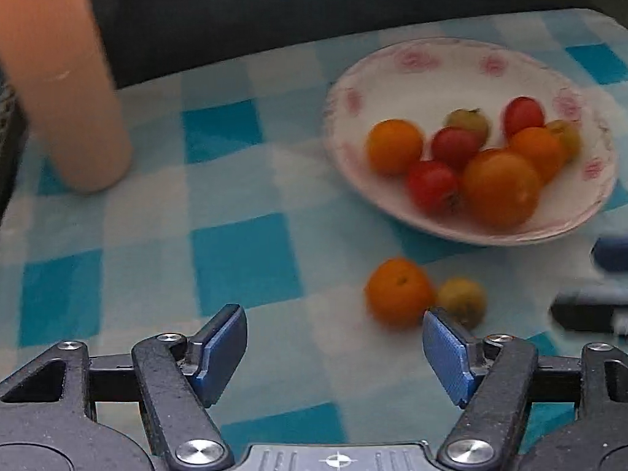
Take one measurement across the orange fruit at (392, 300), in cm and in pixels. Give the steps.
True size: about 3.0 cm
Edges: (377, 319), (420, 268)
Apparent size = sqrt((420 - 377)^2 + (319 - 268)^2) = 67 px
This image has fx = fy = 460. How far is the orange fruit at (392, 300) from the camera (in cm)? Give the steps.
Distance from the camera = focal length * true size / apparent size = 460 * 3.0 / 67 = 20.6 cm
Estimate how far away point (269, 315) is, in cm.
21.5
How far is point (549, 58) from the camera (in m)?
0.347
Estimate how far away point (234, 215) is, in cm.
25.3
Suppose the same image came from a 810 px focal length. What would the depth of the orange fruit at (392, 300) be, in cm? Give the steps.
Distance from the camera = focal length * true size / apparent size = 810 * 3.0 / 67 = 36.3 cm
